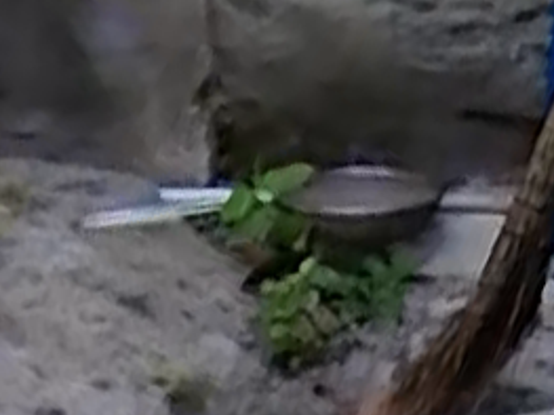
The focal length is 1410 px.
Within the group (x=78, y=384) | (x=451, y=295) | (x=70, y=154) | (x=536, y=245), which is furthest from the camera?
(x=70, y=154)

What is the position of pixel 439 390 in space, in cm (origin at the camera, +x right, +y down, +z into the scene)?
(17.2, 19.5, 148.4)

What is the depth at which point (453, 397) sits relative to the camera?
146.9 centimetres

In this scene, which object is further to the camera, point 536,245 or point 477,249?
point 477,249

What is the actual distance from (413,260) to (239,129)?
0.420m

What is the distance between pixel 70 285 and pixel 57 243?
0.130 m

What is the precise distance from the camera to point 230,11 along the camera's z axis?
2101 mm

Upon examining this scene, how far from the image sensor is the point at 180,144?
7.024ft

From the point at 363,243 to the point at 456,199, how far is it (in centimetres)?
15.6

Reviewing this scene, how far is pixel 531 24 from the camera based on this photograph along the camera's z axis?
2.068 meters

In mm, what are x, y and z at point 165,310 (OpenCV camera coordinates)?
(-140, 131, 1801)

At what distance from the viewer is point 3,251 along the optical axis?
1.876 metres

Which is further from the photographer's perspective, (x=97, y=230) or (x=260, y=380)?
(x=97, y=230)

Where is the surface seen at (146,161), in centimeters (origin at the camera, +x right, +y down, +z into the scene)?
(-19.5, -6.9, 217.5)

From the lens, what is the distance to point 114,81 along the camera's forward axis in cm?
201.7

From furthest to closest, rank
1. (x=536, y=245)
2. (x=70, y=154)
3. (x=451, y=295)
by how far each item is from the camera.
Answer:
(x=70, y=154) > (x=451, y=295) > (x=536, y=245)

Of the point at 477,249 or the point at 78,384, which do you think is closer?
the point at 78,384

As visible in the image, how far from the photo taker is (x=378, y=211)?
6.702 ft

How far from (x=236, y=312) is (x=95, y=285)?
0.591 feet

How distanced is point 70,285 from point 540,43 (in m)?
0.791

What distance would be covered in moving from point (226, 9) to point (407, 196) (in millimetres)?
383

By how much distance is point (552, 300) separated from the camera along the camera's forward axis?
1.766 meters

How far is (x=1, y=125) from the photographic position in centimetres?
207.2
